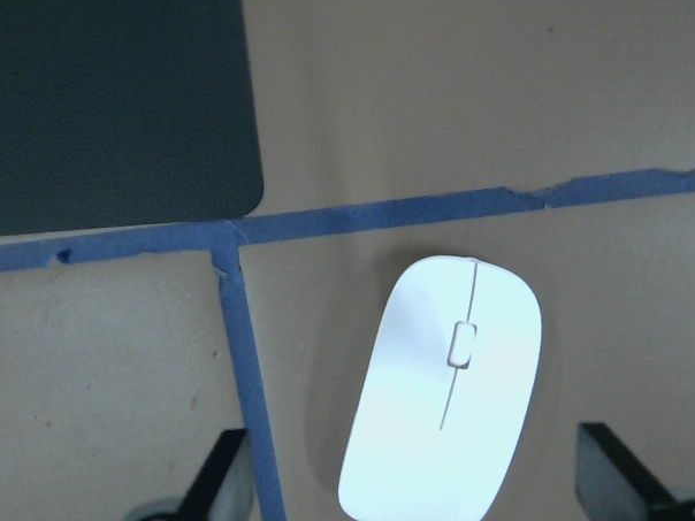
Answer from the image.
> gap between jaw tips and the mouse at (449, 382)? [centimeters]
approximately 3.2 cm
